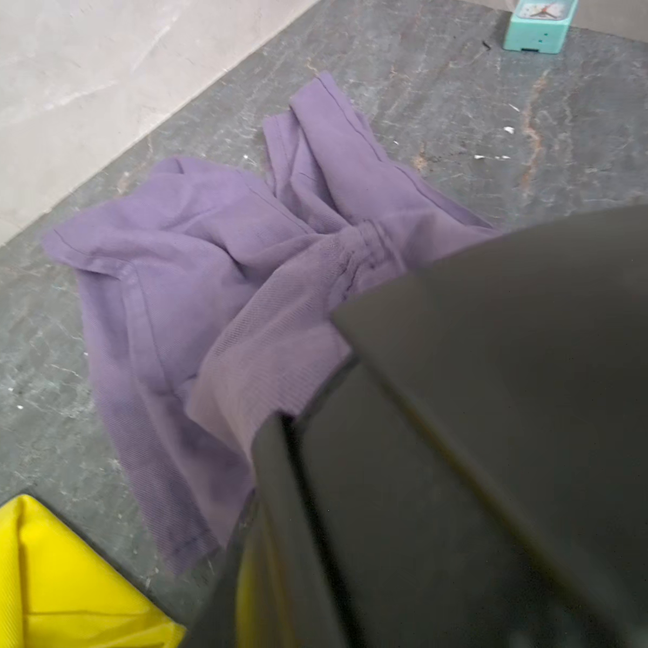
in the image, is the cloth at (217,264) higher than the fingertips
yes
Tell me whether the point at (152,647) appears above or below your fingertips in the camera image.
below
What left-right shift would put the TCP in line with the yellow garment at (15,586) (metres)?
left by 0.198
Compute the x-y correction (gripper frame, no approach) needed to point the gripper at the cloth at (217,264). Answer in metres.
left by 0.068 / down by 0.024
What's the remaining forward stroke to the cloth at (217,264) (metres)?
0.241
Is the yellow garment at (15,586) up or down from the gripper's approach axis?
down
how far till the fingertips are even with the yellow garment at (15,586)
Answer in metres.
0.085
